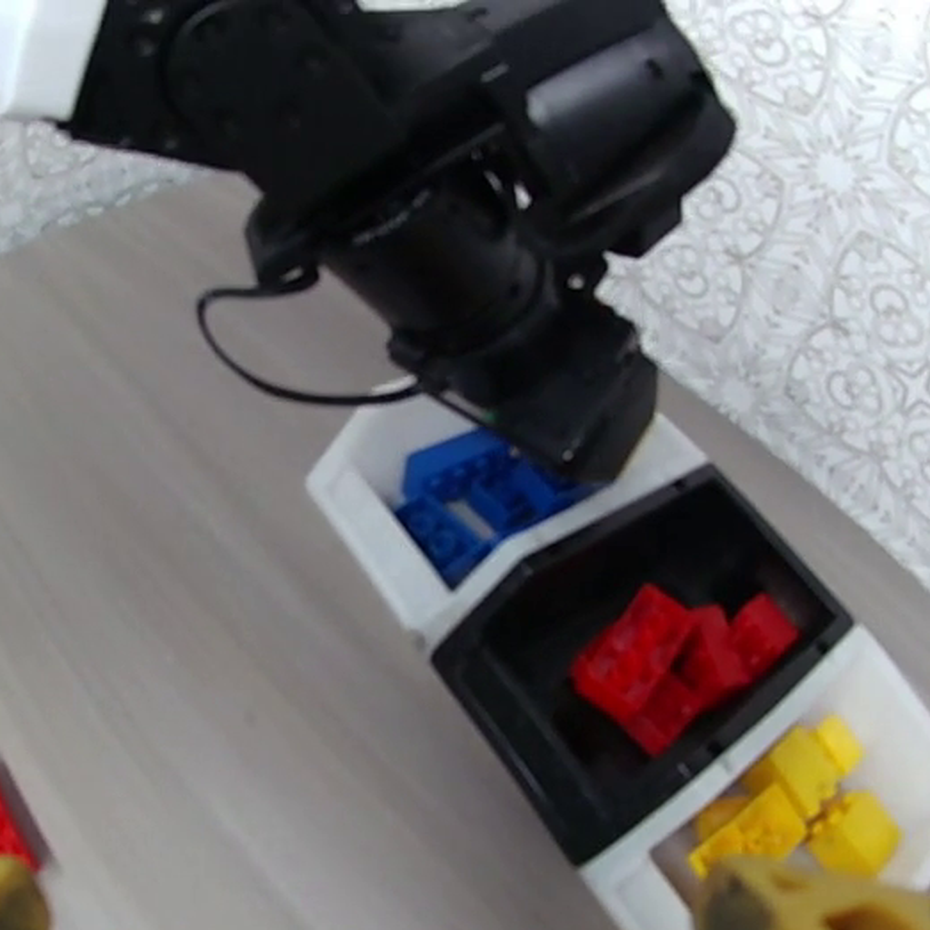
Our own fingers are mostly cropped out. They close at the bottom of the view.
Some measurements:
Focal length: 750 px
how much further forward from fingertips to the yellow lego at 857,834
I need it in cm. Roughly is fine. Approx. 13cm.
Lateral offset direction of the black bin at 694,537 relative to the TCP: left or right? Right, I think.
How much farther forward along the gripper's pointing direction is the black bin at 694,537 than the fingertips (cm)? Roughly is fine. 29cm more.
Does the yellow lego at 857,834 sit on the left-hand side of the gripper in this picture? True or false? False
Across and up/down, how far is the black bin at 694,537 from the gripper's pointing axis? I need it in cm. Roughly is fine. Move the gripper 17cm right and 9cm down.
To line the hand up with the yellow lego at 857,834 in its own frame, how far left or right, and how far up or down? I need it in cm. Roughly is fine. Go 24cm right and 17cm down.
